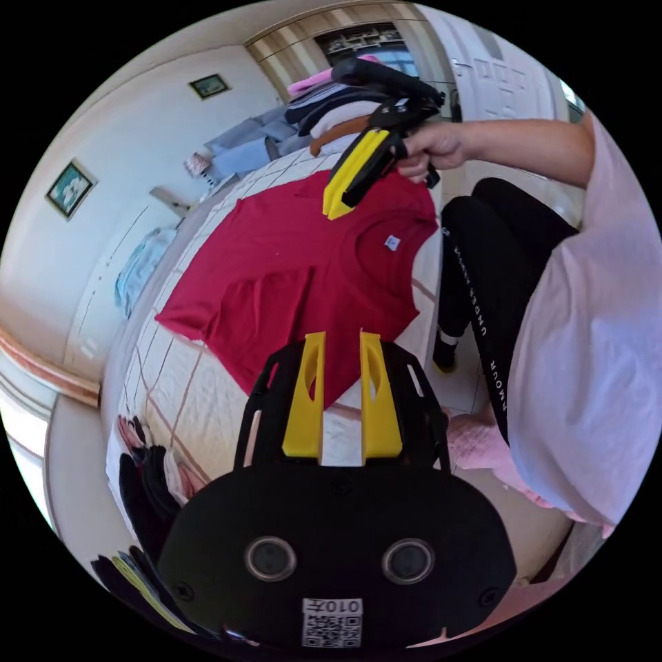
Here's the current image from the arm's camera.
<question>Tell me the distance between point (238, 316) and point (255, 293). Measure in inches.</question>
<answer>around 1.8 in</answer>
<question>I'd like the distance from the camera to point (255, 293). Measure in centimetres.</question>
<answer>around 28.4 cm</answer>
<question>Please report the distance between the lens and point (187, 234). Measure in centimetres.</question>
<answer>around 80.1 cm</answer>
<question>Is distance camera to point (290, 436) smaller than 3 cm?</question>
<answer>no</answer>
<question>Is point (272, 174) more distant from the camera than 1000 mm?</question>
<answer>no</answer>
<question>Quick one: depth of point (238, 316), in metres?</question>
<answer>around 0.280 m</answer>
